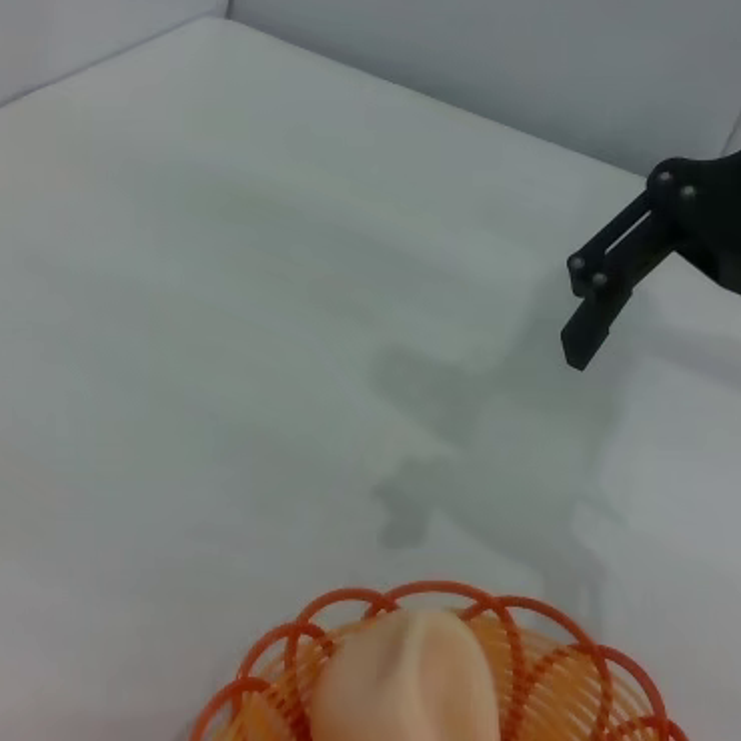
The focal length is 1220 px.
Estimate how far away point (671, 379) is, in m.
0.642
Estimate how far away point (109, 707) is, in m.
0.381
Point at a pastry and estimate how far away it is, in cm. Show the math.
Position in the image: (407, 715)
Opposite edges: (309, 720), (499, 720)
Size in pixels = 499 - 309 = 190 px
Actual size ≈ 5.3 cm
Distance from the camera = focal length × actual size / size in pixels = 1220 × 5.3 / 190 = 34.0 cm
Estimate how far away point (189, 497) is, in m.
0.470
